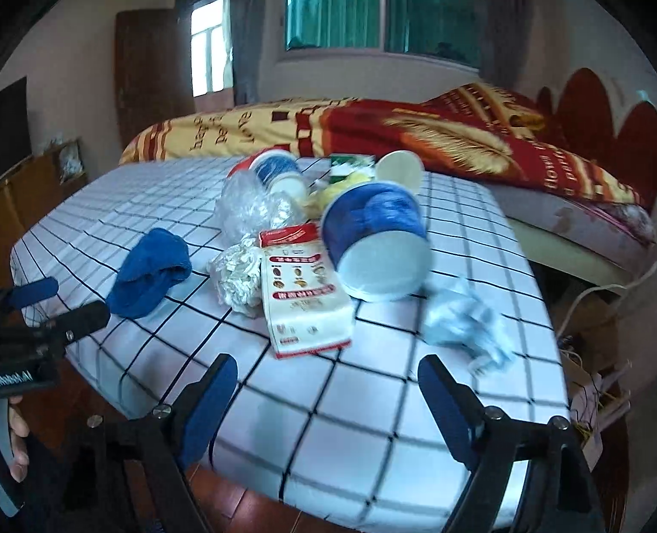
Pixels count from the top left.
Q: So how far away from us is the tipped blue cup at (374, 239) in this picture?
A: 15.6 centimeters
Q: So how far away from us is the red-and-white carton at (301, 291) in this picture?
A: 16.0 centimeters
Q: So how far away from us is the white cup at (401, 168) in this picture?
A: 32.6 centimeters
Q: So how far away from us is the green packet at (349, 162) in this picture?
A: 29.9 centimeters
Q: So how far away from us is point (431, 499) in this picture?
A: 8.4 centimeters
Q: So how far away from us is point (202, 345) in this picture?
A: 16.3 centimeters
